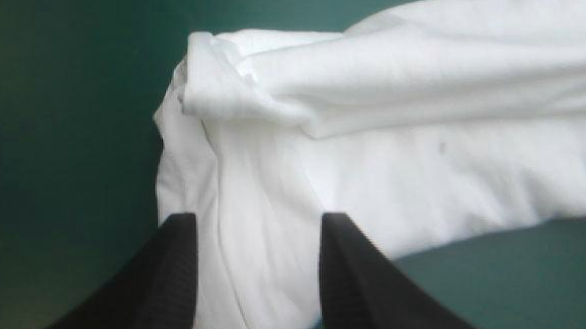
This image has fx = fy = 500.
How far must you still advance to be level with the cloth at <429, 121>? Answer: 0.126m
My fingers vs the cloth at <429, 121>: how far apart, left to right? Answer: right by 0.083m
